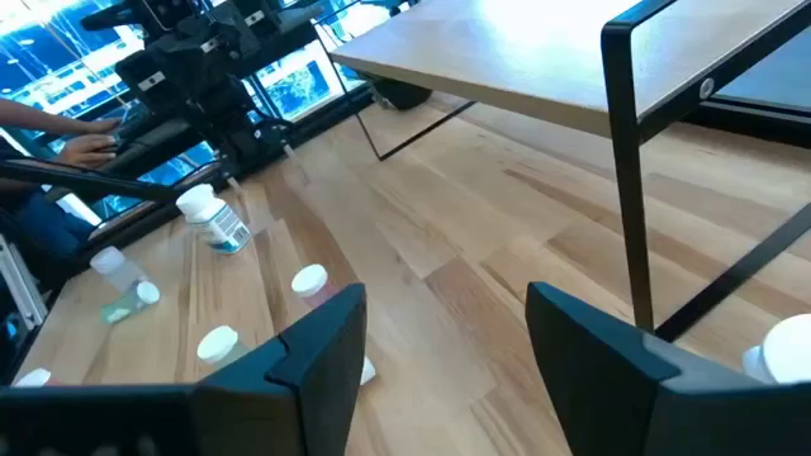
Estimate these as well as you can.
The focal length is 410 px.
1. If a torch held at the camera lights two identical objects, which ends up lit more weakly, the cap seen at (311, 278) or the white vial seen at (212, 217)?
the white vial
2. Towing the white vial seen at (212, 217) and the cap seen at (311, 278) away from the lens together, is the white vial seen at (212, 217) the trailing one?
no
